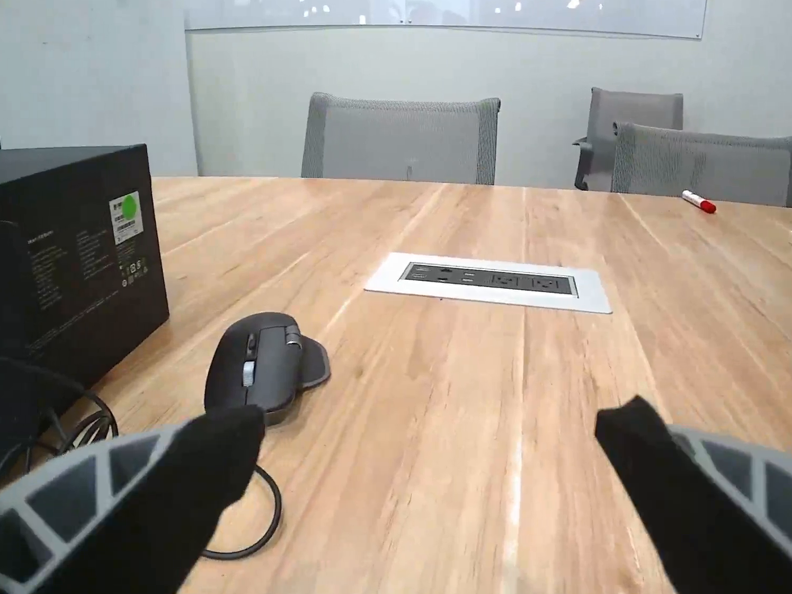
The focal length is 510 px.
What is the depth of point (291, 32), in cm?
272.3
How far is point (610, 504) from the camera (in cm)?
25.9
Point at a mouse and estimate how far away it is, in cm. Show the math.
Pixel: (263, 363)
Edges: (214, 354), (325, 380)
Size in pixels = √((325 - 214)² + (380 - 354)²) = 114 px
Real size ≈ 7.7 cm
Distance from the camera = focal length × real size / size in pixels = 510 × 7.7 / 114 = 34.4 cm
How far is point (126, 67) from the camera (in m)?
2.309
